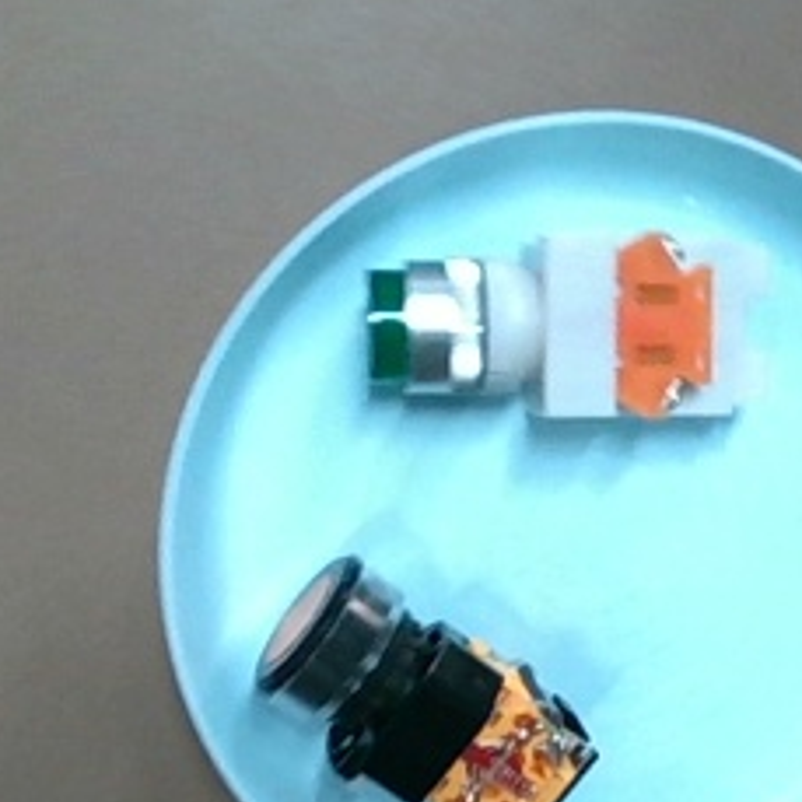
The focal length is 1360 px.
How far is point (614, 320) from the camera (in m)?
0.27
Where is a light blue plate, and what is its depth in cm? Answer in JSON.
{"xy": [754, 593], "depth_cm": 31.0}
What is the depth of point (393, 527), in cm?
29.6
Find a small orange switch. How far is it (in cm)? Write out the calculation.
Pixel: (663, 295)
Edges: (665, 236), (665, 415)
Size in the image = 415 - 236 = 179 px
Actual size ≈ 3.5 cm
Distance = focal length * actual size / size in the image = 1360 * 3.5 / 179 = 26.6 cm
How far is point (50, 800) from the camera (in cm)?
29.7
